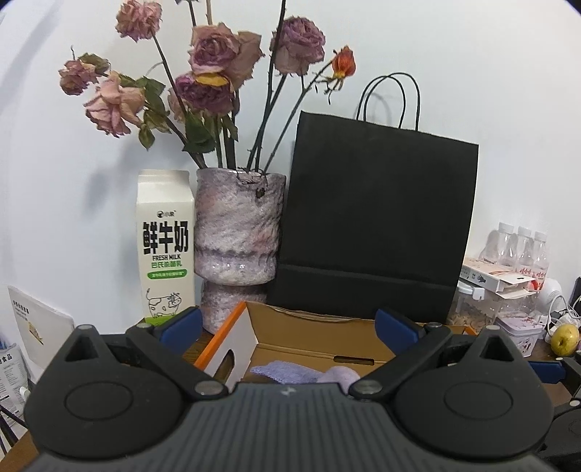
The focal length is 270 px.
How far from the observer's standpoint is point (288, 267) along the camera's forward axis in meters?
0.349

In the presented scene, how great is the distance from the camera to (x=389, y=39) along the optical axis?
36.4cm

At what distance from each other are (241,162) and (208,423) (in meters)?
0.431

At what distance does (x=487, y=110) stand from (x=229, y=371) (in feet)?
1.978

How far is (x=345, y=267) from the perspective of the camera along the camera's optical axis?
1.125 ft

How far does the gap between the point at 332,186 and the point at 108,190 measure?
0.447 m

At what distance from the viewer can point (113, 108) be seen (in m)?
0.208

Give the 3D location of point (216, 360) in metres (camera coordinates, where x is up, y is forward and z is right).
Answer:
(-0.116, 0.242, -0.071)

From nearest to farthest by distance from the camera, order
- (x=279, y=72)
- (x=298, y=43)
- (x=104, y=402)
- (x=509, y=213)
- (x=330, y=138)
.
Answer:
(x=104, y=402) < (x=298, y=43) < (x=279, y=72) < (x=330, y=138) < (x=509, y=213)

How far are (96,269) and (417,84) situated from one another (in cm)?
74.8

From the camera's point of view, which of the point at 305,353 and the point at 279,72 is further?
the point at 305,353

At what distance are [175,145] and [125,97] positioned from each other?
0.228 m

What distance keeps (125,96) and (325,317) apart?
355 mm

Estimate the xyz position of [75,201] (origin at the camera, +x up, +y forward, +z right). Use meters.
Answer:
(0.092, 0.470, -0.485)

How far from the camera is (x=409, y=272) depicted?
33.3 centimetres

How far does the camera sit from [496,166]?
0.394 metres

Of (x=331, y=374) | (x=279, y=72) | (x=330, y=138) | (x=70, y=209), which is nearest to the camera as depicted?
(x=331, y=374)

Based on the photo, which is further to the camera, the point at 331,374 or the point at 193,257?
the point at 193,257

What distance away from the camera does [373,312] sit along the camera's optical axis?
1.134 feet

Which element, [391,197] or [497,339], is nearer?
[497,339]

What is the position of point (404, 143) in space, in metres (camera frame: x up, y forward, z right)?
(0.125, 0.308, 0.147)

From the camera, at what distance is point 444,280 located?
325mm

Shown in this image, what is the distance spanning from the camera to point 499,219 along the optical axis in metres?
0.415
